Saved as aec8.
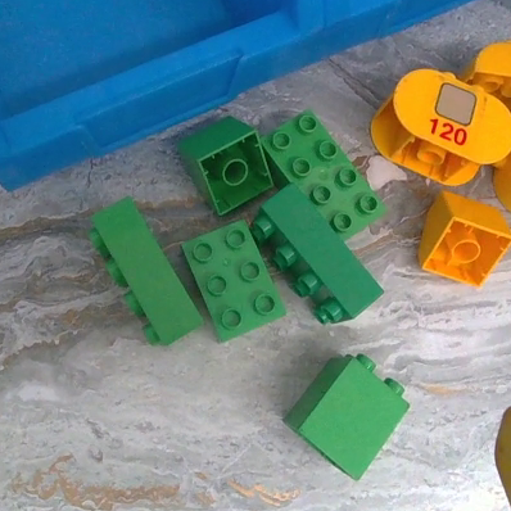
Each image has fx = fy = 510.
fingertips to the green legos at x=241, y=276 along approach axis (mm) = 128
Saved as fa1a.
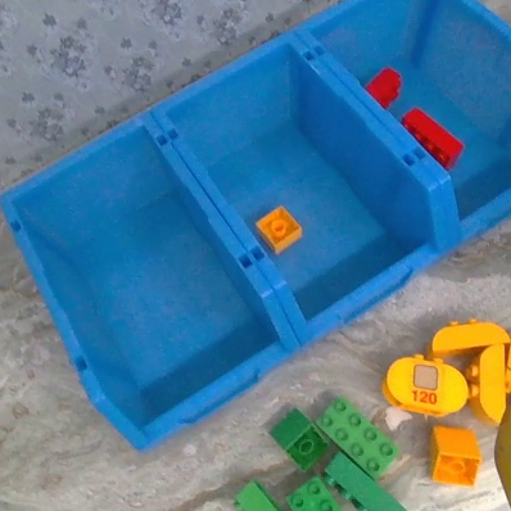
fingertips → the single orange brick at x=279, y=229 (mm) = 406
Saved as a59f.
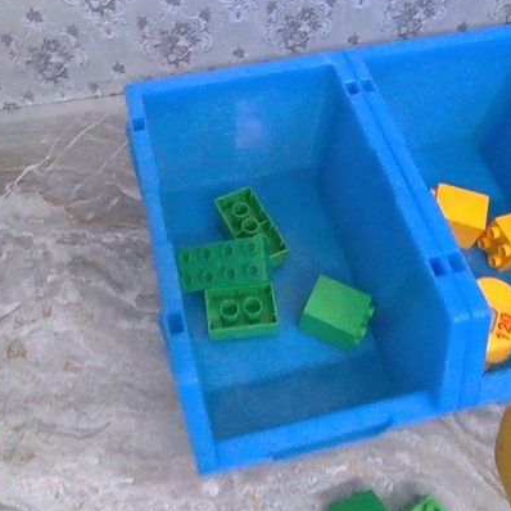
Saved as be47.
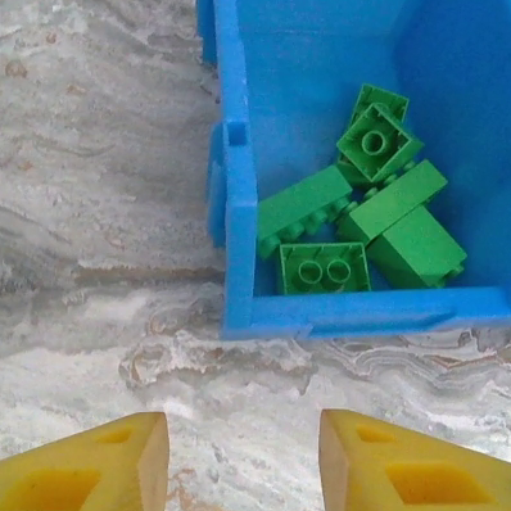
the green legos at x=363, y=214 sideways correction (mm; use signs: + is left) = -68
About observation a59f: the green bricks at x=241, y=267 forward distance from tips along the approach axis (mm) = 241
